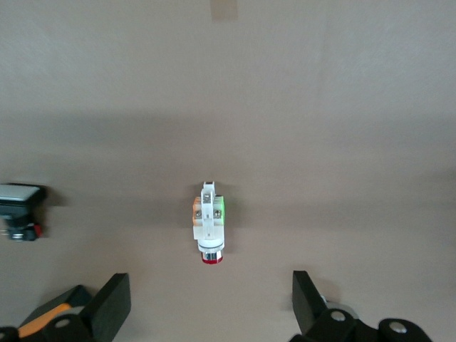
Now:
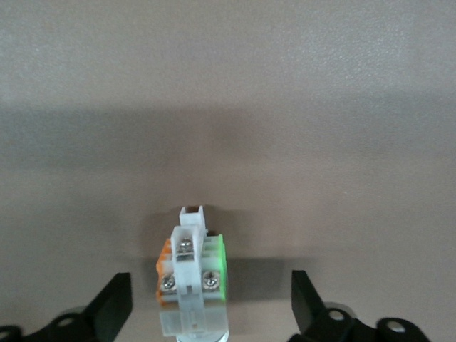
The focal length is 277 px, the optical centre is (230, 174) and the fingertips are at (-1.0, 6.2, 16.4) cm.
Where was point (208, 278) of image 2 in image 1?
[216, 212]
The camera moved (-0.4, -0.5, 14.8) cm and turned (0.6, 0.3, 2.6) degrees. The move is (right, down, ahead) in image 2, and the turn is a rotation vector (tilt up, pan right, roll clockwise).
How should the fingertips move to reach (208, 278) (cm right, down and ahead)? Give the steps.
In image 1: (216, 212)
Lens distortion: small
Without the rotation = (216, 212) rotated by (-0.6, -0.3, -2.6) degrees = (216, 216)
Disparity in y = 216 - 278 = -62 px
Pixels from centre = 216 - 174 = 42 px
Depth = (focal length * move down - pixels from centre * move ahead) / disparity = (277 * (-0.5) - 42 * 14.8) / (-62) = (-138.5 - 621.6) / (-62) = -760.1 / (-62) = 12.3 cm
Right of the camera = (x - centre x) * depth / focal length = (208 - 230) * 12.3 / 277 = -1.0 cm
Down from the camera = (y - centre y) * depth / focal length = (278 - 174) * 12.3 / 277 = 4.6 cm
Offset = (right, down, depth) - fingertips = (-1.0, 4.6, 12.3) - (-1.0, 6.2, 16.4) = (0.0, -1.6, -4.1) cm
Between the fingers? no
